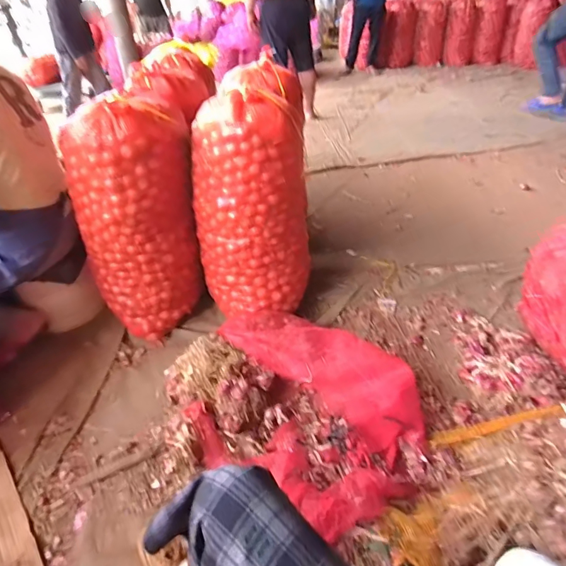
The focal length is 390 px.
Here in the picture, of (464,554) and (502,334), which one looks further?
(502,334)

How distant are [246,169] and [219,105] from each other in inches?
6.89

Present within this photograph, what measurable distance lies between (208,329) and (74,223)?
565 mm

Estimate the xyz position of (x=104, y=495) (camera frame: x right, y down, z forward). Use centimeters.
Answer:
(-43.2, 51.3, 95.2)

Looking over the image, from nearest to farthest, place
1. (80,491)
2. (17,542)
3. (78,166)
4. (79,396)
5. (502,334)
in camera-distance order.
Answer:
(17,542) → (80,491) → (78,166) → (79,396) → (502,334)

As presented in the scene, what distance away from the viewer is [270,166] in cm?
109.4

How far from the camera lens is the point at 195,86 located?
1.51 m

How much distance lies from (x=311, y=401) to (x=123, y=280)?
71.4 centimetres

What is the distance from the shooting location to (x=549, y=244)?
3.445 feet

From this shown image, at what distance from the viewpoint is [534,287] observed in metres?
1.08

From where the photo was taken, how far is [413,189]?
2541 millimetres

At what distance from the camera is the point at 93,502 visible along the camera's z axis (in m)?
0.94

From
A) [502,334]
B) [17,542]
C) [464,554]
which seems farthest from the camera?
[502,334]

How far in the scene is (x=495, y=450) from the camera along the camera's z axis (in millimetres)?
916

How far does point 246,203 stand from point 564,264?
0.84 meters

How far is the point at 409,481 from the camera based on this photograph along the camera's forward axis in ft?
3.07

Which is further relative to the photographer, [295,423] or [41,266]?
[41,266]

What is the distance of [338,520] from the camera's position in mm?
834

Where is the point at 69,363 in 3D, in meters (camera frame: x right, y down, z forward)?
(-0.708, 0.269, 1.306)

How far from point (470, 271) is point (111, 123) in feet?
4.91

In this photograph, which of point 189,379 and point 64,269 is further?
point 64,269

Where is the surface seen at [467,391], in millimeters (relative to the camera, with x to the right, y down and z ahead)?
(552, 324, 1178)

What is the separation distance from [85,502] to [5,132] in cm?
96.0
